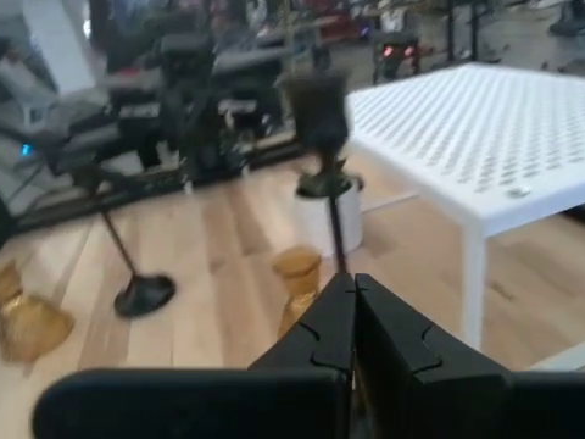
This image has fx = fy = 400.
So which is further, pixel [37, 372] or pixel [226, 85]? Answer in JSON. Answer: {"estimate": "pixel [226, 85]"}
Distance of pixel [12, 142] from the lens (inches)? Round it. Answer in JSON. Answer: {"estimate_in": 25}
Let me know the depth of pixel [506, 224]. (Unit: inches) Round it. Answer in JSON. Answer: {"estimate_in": 8}
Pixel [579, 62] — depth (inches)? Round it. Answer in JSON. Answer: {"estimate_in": 152}
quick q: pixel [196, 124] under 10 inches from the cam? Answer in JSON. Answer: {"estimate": false}
